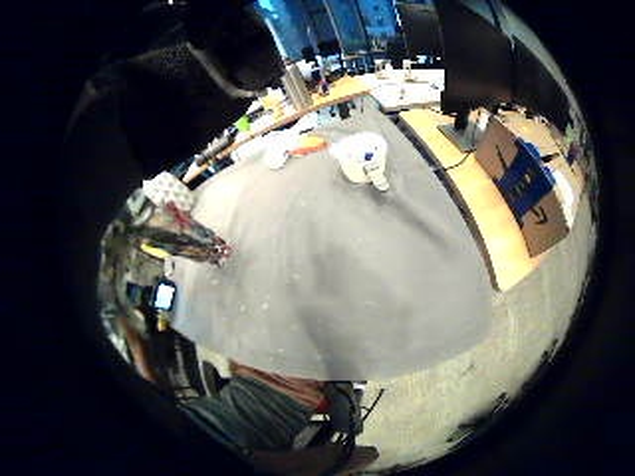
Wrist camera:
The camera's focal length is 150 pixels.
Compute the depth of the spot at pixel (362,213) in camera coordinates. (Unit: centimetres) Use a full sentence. The distance between the lens and the spot at pixel (362,213) is 34cm.
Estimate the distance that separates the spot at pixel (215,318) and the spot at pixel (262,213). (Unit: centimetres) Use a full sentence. The spot at pixel (215,318) and the spot at pixel (262,213) sit about 33cm from each other.
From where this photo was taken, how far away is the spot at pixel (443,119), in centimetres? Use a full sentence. Measured from the camera, the spot at pixel (443,119) is 46cm away.
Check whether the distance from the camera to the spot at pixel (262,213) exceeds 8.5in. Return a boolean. true
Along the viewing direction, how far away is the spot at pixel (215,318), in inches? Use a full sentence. The z-distance from the camera to the spot at pixel (215,318) is 12in.
